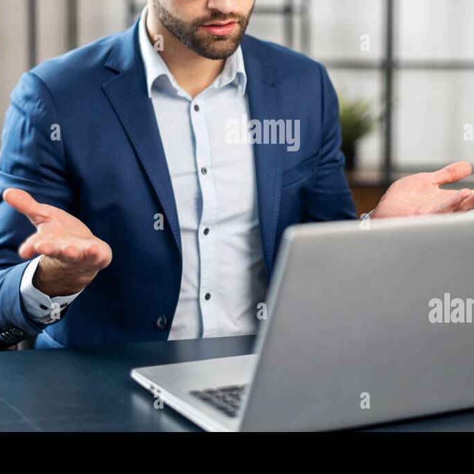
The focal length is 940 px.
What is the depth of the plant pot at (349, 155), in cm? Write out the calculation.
Edges: (348, 142), (352, 171)
Actual span ~ 10.8 cm
Apparent span = sqrt((352 - 348)**2 + (171 - 142)**2) = 29 px
Distance = focal length * actual span / apparent span = 940 * 10.8 / 29 = 350.1 cm
